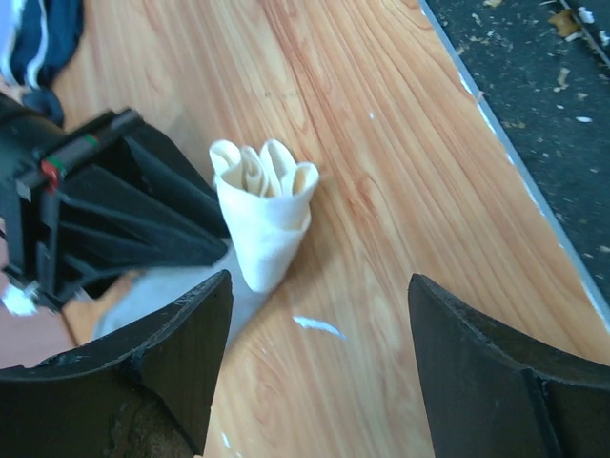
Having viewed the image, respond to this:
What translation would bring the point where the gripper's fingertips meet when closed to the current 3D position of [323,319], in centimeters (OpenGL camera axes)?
(0.3, -2.4, -4.6)

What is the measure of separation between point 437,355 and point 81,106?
41.9 cm

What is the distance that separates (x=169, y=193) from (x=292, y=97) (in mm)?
82

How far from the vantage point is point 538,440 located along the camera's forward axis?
5.9 centimetres

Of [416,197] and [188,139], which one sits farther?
[188,139]

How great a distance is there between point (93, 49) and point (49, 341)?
0.273 metres

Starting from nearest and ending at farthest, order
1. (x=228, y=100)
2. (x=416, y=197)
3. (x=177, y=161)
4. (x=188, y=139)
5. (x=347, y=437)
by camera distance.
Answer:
(x=416, y=197), (x=347, y=437), (x=177, y=161), (x=228, y=100), (x=188, y=139)

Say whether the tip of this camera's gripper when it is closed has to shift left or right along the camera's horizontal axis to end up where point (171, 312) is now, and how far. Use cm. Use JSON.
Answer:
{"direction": "left", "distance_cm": 3.9}

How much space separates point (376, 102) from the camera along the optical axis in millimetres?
178

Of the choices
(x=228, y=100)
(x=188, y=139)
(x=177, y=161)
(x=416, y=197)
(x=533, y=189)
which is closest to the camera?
(x=533, y=189)

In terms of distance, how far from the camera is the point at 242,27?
24.2 centimetres

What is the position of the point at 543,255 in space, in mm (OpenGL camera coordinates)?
(79, -9, -132)

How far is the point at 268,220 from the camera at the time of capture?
0.557 ft

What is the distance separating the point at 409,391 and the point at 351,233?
71 millimetres

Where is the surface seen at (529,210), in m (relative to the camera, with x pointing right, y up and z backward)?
(0.076, 0.006, -0.135)

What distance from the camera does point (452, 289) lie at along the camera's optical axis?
0.153 metres

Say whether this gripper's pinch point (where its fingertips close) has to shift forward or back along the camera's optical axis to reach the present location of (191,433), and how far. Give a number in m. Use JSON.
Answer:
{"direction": "back", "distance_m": 0.047}

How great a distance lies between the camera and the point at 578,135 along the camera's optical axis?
0.468ft

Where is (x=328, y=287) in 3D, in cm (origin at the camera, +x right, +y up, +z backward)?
(1.1, -2.8, -19.4)

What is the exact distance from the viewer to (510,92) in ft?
0.521

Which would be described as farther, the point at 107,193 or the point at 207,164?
the point at 207,164

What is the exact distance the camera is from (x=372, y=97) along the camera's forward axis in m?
0.180

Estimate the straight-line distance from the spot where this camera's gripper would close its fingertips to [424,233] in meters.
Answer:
0.046

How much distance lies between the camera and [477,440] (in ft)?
0.268

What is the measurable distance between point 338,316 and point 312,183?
0.062 m

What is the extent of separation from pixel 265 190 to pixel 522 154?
0.111 meters

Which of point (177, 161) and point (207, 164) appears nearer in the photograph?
point (177, 161)
